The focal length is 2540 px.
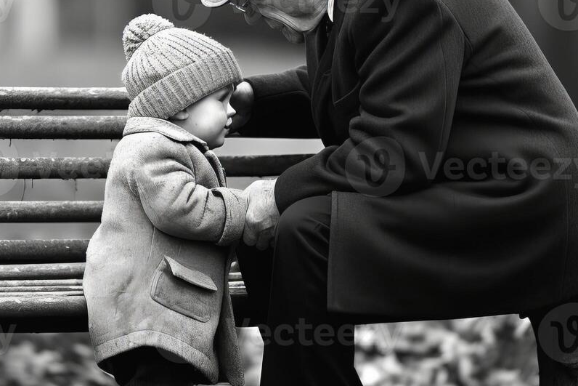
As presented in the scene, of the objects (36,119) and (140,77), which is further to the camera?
(36,119)

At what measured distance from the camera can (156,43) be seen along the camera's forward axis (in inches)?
253

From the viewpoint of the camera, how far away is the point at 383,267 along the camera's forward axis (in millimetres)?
6284

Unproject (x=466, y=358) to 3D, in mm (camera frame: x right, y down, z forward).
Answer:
(775, 720, 11099)

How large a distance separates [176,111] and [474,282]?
2.84ft

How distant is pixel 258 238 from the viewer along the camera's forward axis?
256 inches

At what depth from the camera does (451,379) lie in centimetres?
1082

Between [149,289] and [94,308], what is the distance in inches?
5.9

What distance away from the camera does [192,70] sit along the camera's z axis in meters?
6.35

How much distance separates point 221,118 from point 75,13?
91.7 ft

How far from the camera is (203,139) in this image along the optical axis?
21.5ft

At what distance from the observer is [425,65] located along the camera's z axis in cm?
624

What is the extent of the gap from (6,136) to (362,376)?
3380mm

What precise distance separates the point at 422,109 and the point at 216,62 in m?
0.56

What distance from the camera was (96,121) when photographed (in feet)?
26.1

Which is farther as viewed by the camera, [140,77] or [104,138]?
[104,138]

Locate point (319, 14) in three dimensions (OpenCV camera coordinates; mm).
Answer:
(83, -480, 6843)

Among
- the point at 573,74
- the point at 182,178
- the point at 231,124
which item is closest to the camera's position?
the point at 182,178

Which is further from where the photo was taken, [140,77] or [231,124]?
[231,124]

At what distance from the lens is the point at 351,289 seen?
6.24 metres

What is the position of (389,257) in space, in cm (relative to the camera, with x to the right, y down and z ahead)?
(25, 16, 628)

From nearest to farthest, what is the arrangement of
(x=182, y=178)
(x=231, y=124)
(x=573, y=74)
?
(x=182, y=178) < (x=231, y=124) < (x=573, y=74)

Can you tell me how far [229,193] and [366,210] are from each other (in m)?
0.36
